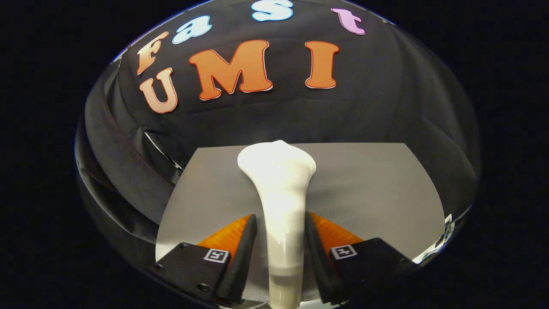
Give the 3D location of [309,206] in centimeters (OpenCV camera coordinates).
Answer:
(3.9, 7.2, 16.2)

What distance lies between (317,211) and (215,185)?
0.157 meters

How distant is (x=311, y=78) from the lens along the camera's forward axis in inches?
23.77

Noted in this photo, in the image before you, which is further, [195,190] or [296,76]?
[296,76]

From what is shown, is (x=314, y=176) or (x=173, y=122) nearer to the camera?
(x=314, y=176)

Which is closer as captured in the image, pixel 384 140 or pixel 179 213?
pixel 179 213

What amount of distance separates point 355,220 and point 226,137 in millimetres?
776

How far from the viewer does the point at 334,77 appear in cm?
60.1

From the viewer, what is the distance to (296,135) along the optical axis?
2.773 feet

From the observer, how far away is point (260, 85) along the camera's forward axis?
57.6 centimetres

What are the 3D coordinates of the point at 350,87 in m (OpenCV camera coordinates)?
(0.438, -0.481, 0.647)

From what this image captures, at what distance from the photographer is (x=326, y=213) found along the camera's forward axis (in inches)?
5.94

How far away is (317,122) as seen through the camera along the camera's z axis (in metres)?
0.810

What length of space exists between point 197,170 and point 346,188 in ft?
0.839

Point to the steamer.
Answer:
[281,201]

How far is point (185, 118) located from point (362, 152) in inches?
32.57

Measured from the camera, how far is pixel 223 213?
0.523 feet

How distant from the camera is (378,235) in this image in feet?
0.347
